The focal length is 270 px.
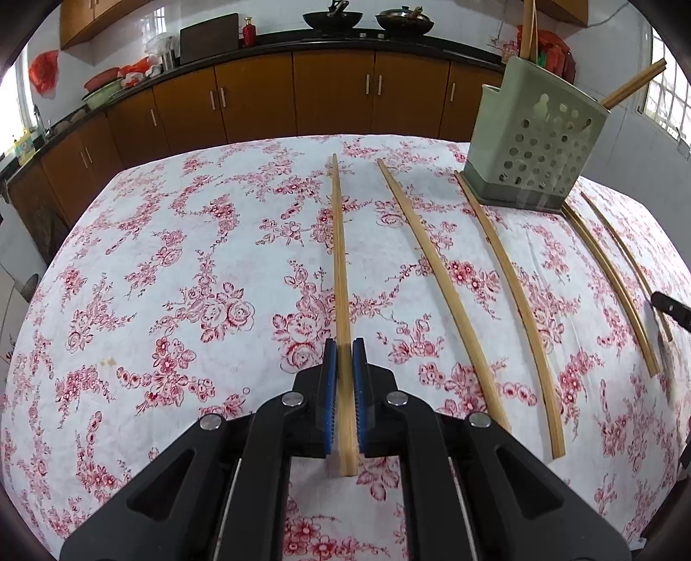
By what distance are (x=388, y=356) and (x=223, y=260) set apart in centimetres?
12.5

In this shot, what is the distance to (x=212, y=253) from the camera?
0.17 metres

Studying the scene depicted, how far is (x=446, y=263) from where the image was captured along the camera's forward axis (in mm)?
173

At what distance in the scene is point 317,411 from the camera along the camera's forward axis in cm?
7.2

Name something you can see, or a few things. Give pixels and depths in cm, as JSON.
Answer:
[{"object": "green perforated holder", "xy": [536, 143], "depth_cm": 16.6}, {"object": "floral tablecloth", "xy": [172, 259], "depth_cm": 17.0}]

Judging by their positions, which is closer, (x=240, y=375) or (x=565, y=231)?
(x=240, y=375)

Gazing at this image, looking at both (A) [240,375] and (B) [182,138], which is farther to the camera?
(B) [182,138]

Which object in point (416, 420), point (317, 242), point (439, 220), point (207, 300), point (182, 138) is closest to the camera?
point (416, 420)

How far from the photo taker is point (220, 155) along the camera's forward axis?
27.0cm

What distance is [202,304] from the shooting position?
5.80 inches

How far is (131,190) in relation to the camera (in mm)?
244

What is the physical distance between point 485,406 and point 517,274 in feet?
0.34

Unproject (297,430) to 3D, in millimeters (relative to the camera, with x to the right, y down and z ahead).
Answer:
(-13, 43, 66)

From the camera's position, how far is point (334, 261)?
17.0 cm

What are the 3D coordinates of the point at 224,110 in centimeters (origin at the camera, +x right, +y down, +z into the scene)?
(-61.0, -86.4, 104.6)

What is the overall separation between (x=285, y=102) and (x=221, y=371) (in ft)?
4.41

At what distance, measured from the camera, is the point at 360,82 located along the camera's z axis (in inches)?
40.22

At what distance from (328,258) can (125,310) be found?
15.2 cm
